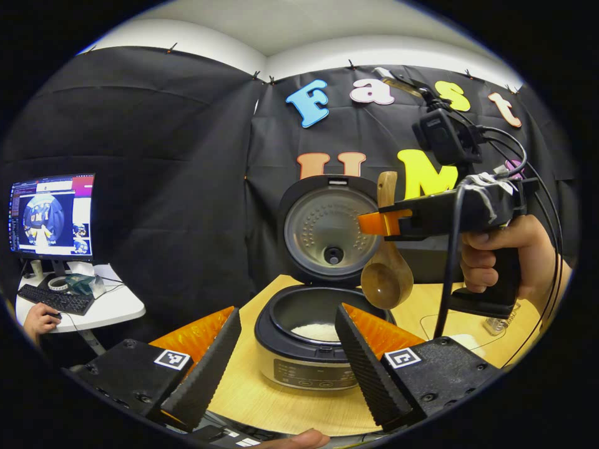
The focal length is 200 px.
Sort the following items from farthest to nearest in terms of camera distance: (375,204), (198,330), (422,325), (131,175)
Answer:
(131,175) > (422,325) > (375,204) > (198,330)

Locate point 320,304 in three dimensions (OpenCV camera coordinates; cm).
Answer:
(4.4, 18.7, 37.5)

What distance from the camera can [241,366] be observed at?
0.904 ft

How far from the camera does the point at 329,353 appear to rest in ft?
0.59

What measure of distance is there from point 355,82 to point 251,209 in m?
0.96

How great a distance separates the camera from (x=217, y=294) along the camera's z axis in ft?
2.78

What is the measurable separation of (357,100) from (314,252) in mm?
877

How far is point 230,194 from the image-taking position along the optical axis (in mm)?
904

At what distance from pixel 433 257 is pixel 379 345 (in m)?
0.81

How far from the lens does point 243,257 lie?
0.96 m

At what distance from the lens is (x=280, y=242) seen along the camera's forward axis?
0.38m

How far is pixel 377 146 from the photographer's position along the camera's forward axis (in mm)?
755

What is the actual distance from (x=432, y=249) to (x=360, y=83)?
97.3 centimetres

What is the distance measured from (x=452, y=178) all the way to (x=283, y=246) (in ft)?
2.45

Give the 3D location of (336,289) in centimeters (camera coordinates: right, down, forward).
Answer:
(7.5, 14.8, 37.2)

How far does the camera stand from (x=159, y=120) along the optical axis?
0.56 m

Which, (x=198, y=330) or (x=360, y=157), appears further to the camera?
(x=360, y=157)

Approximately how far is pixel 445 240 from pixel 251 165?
1.00 meters

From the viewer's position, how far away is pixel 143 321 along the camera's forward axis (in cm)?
55.2

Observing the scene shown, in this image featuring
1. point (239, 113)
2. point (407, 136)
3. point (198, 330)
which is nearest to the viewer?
point (198, 330)

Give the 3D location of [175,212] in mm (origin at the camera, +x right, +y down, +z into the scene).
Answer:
(-512, -56, 700)

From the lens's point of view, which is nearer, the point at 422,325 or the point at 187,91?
the point at 422,325

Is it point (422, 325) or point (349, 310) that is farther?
point (422, 325)
